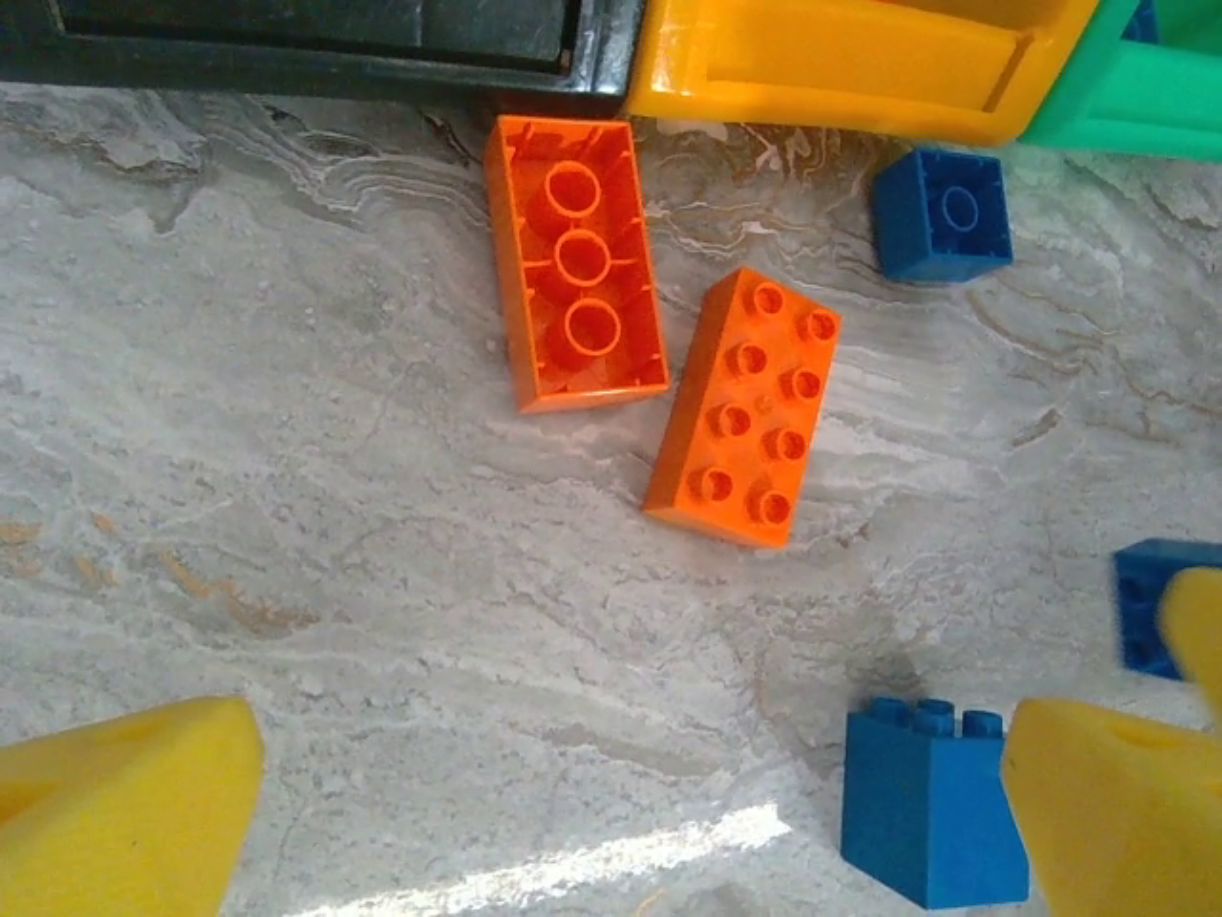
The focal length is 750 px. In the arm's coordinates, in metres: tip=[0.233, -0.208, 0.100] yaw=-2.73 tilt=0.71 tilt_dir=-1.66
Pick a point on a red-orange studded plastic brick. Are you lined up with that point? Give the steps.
Red-orange studded plastic brick: pixel (579, 297)
Where the gripper would land if lowered vertically: (490, 668)
Offset right in the image ≈ 0.014 m
Offset up in the image ≈ 0.083 m
Image right, in the arm's axes = (cos(yaw), sin(yaw)) = (cos(-2.73), sin(-2.73)) = (-0.916, -0.400)
Image up, in the arm's axes = (-sin(yaw), cos(yaw)) = (0.400, -0.916)
Move = offset right * image right + offset up * image up = 0.014 * (-0.916, -0.400) + 0.083 * (0.400, -0.916) = (0.020, -0.082) m
Target = tip + move = (0.233, -0.208) + (0.020, -0.082) = (0.253, -0.290) m
Distance to move = sqrt(0.020^2 + (-0.082)^2) = 0.084 m
Lined up (within 0.02 m)? 0.084 >= 0.02, so no
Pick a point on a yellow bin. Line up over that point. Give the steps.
Yellow bin: pixel (961, 71)
Where the gripper would land if lowered vertically: (490, 668)
Offset right in the image ≈ 0.108 m
Offset up in the image ≈ 0.147 m
Image right, in the arm's axes = (cos(yaw), sin(yaw)) = (cos(-2.73), sin(-2.73)) = (-0.916, -0.400)
Image up, in the arm's axes = (-sin(yaw), cos(yaw)) = (0.400, -0.916)
Move = offset right * image right + offset up * image up = 0.108 * (-0.916, -0.400) + 0.147 * (0.400, -0.916) = (-0.040, -0.178) m
Target = tip + move = (0.233, -0.208) + (-0.040, -0.178) = (0.193, -0.386) m
Distance to move = sqrt((-0.040)^2 + (-0.178)^2) = 0.182 m
Lined up to begin with (within 0.02 m)? 0.182 >= 0.02, so no
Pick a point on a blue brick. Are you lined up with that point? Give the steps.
Blue brick: pixel (936, 201)
Where the gripper would land if lowered vertically: (490, 668)
Offset right in the image ≈ 0.118 m
Offset up in the image ≈ 0.124 m
Image right, in the arm's axes = (cos(yaw), sin(yaw)) = (cos(-2.73), sin(-2.73)) = (-0.916, -0.400)
Image up, in the arm's axes = (-sin(yaw), cos(yaw)) = (0.400, -0.916)
Move = offset right * image right + offset up * image up = 0.118 * (-0.916, -0.400) + 0.124 * (0.400, -0.916) = (-0.058, -0.161) m
Target = tip + move = (0.233, -0.208) + (-0.058, -0.161) = (0.175, -0.369) m
Distance to move = sqrt((-0.058)^2 + (-0.161)^2) = 0.171 m
Lined up (within 0.02 m)? 0.171 >= 0.02, so no
